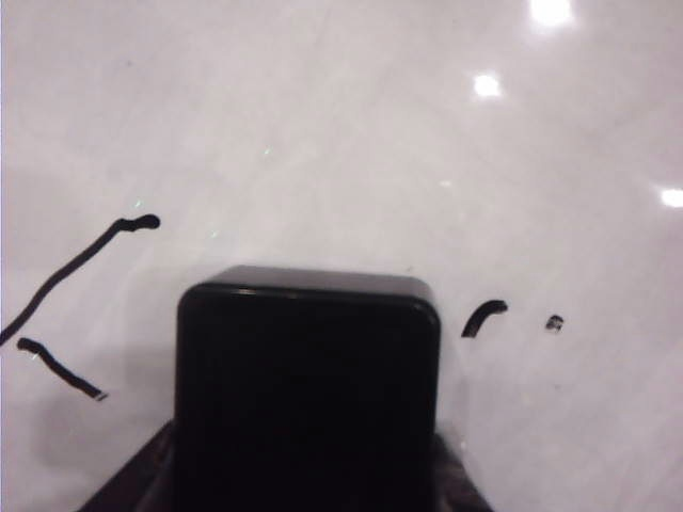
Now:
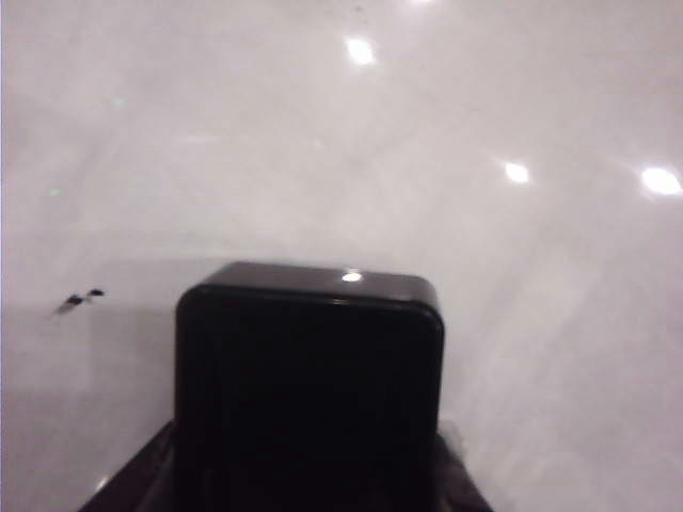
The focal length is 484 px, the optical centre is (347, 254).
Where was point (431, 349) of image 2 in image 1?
on the gripper
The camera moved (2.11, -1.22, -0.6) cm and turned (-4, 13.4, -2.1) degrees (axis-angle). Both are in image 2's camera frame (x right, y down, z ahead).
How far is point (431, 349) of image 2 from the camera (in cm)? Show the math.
Match in image 1: it moves with the camera, so can't triangulate
Estimated depth ≈ 9.8 cm
